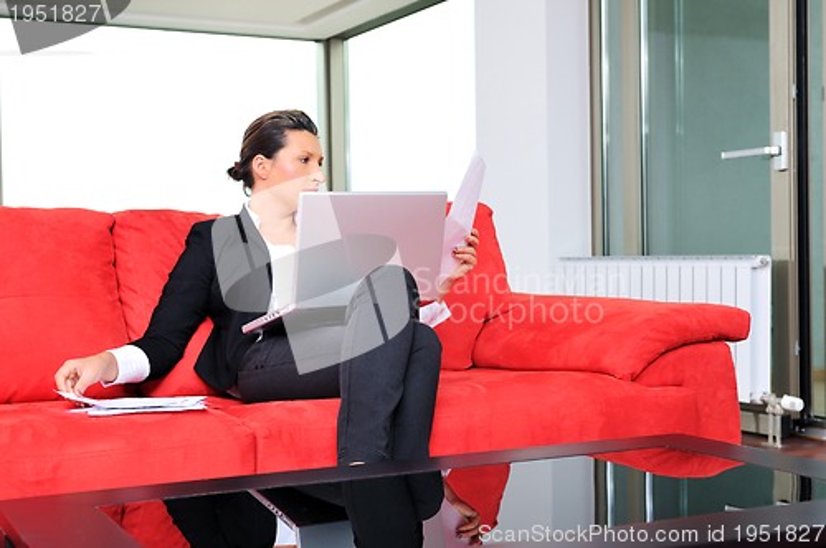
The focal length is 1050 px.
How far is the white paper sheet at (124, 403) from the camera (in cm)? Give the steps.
Edges: (64, 398), (207, 401)
Physical span ≈ 26.4 cm
Span in the image = √((207 - 64)² + (401 - 398)²) = 143 px
Distance = focal length · physical span / span in the image = 1050 · 26.4 / 143 = 193.8 cm
